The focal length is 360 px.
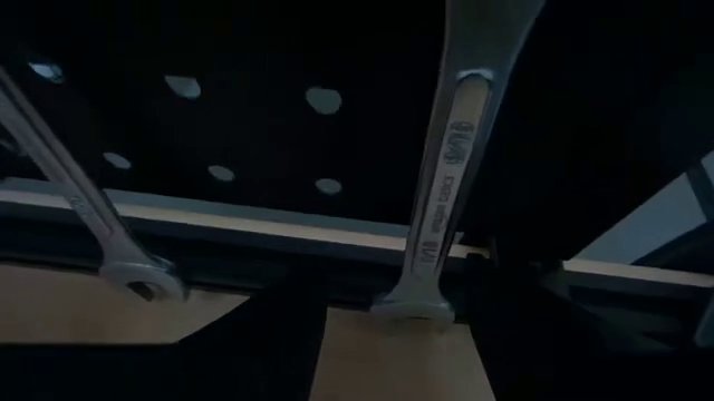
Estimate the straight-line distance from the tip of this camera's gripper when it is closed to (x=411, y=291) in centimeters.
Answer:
1.2

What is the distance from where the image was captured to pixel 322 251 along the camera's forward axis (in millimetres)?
133

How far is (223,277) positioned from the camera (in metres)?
0.132

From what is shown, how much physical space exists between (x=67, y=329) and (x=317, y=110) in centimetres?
13.2

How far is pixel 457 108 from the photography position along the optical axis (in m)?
0.062

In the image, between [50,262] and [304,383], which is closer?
[304,383]

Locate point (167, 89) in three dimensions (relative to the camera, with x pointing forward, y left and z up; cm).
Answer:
(8.1, 4.3, 2.5)

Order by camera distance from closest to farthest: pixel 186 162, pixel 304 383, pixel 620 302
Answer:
pixel 304 383, pixel 186 162, pixel 620 302

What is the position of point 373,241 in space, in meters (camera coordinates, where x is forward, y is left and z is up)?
(0.133, -0.005, -0.014)

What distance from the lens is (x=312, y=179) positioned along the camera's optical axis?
0.336ft

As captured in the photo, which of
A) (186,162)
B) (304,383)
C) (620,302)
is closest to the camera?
(304,383)

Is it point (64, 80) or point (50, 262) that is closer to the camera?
point (64, 80)

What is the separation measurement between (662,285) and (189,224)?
175mm

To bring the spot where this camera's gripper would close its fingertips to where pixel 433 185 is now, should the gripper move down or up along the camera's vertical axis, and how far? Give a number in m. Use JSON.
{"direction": "up", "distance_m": 0.022}

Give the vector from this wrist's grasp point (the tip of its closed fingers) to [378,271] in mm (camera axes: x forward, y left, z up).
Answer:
(21, 3, -6)

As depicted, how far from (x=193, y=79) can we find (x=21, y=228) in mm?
114

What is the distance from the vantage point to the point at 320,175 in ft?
0.328

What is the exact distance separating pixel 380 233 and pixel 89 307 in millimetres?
116

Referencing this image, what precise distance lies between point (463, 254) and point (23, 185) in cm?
16.3

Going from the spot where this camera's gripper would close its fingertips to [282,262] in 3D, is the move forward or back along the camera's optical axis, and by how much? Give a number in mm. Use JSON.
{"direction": "forward", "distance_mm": 23}

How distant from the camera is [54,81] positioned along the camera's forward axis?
0.273 ft

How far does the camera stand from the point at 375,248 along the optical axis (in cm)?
13.3

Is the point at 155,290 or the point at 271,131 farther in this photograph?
the point at 155,290

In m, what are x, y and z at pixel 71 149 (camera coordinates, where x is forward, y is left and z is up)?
(0.086, 0.069, 0.012)

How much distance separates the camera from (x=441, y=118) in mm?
64

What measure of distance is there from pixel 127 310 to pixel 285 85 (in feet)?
0.386

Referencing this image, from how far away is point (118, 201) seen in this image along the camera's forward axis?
0.129 metres
